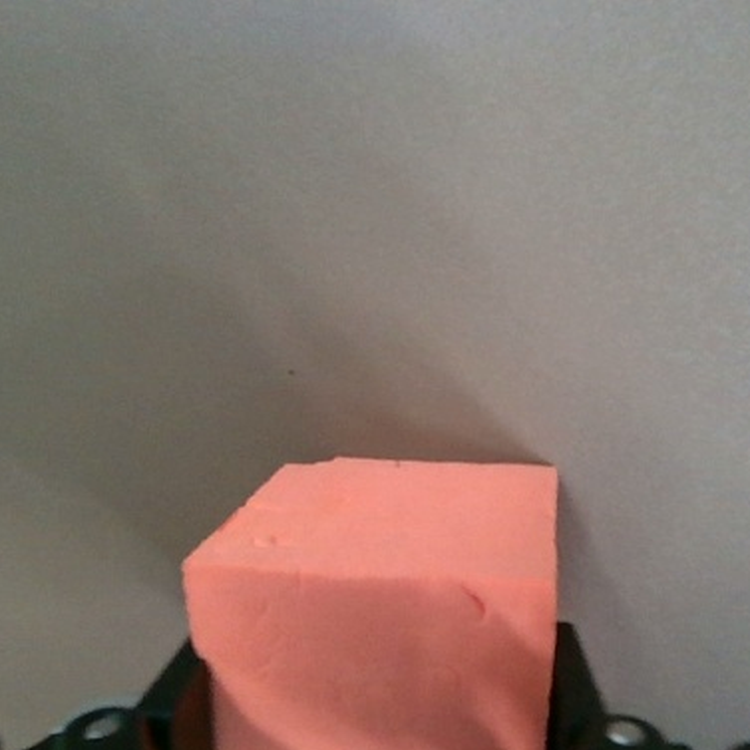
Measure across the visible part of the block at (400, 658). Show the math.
Actual size: about 6.1 cm
Edge pixels: (205, 658), (552, 658)
Apparent size = 552 - 205 = 347 px
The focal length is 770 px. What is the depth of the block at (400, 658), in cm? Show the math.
Distance = focal length * actual size / apparent size = 770 * 6.1 / 347 = 13.5 cm
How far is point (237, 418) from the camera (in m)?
0.184
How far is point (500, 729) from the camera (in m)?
0.128
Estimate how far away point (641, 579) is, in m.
0.175
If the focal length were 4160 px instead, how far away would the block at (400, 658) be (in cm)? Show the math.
Distance = focal length * actual size / apparent size = 4160 * 6.1 / 347 = 73.1 cm
